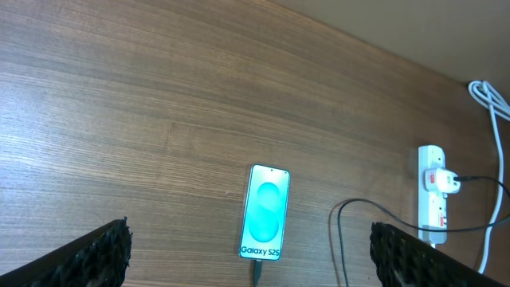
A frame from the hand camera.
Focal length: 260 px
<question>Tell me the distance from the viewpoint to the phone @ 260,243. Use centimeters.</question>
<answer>40.4 cm</answer>
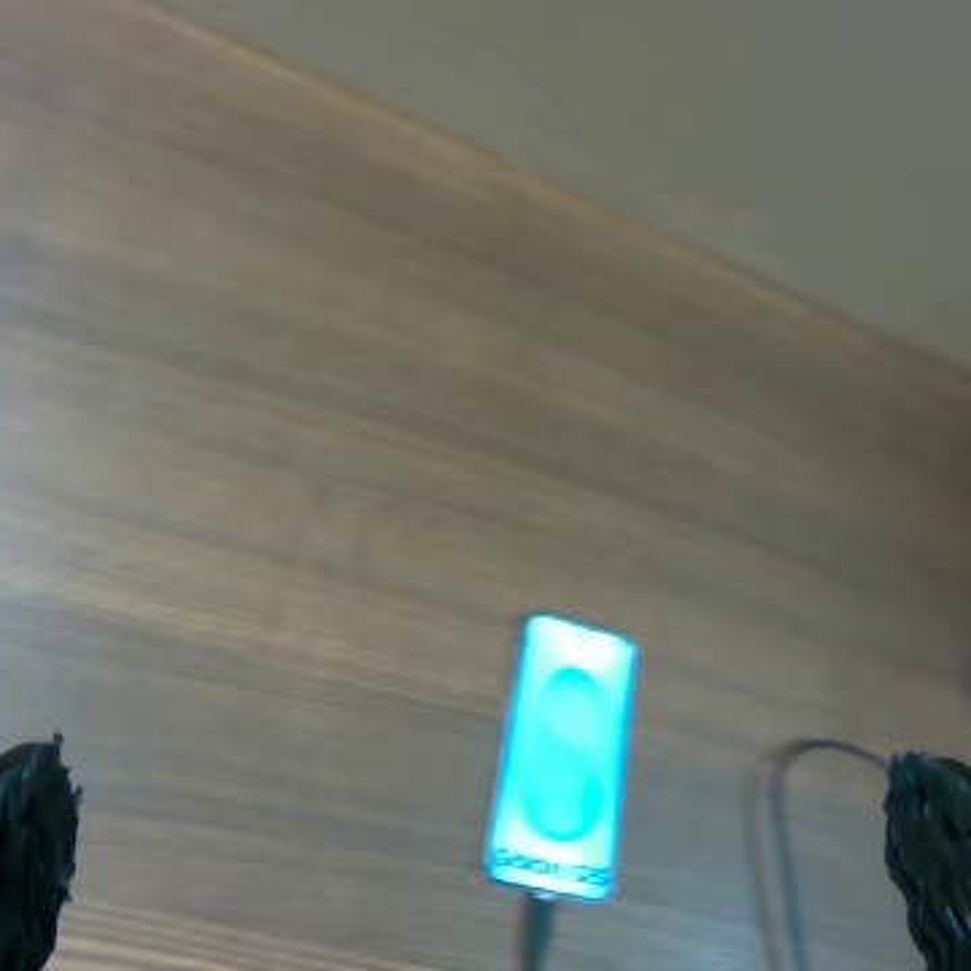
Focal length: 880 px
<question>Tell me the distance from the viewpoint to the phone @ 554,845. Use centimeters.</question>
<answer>46.4 cm</answer>
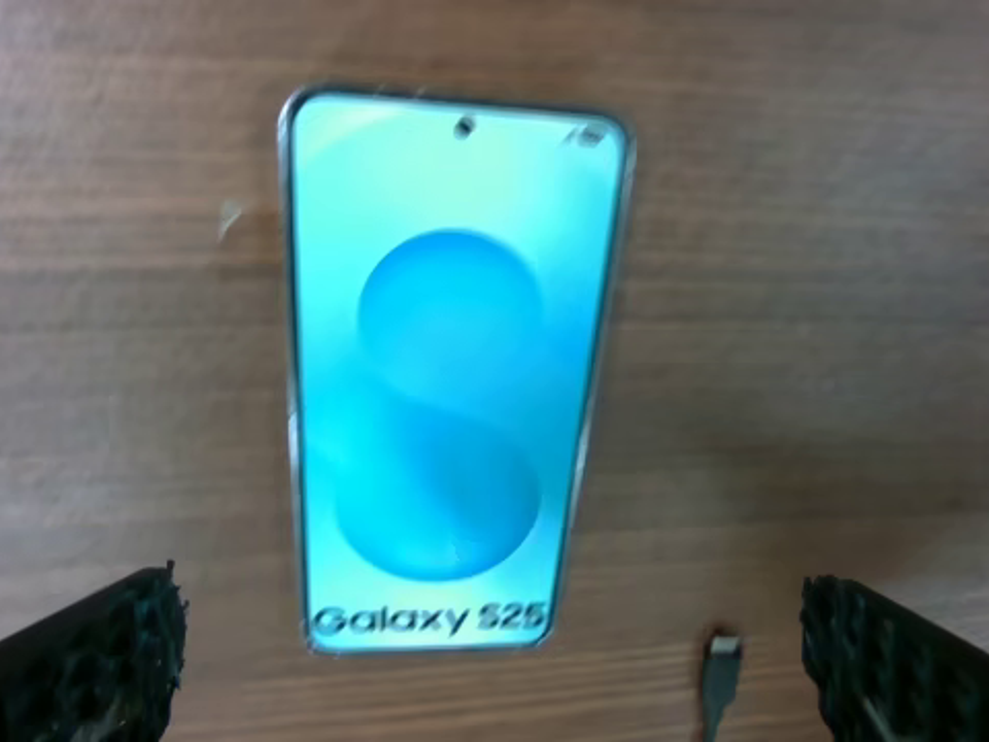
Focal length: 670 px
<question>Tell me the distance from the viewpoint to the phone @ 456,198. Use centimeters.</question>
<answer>14.2 cm</answer>
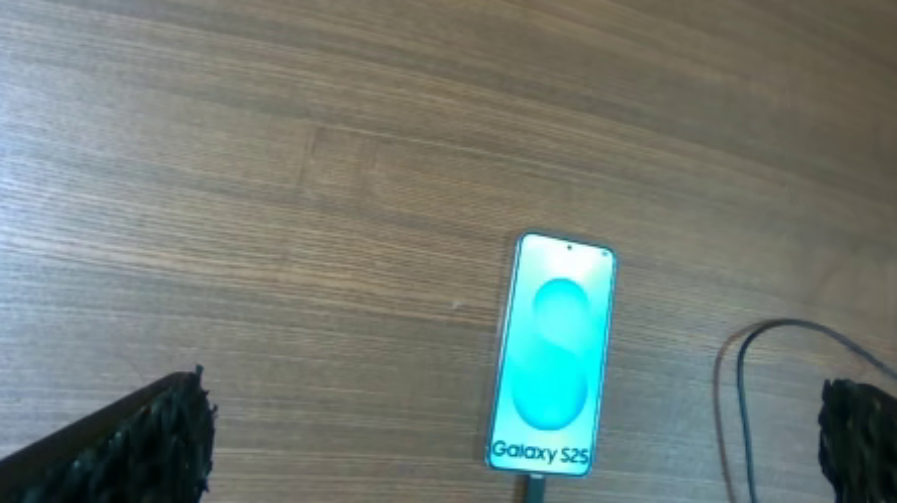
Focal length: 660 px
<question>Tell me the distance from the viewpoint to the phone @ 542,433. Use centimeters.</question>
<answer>40.4 cm</answer>
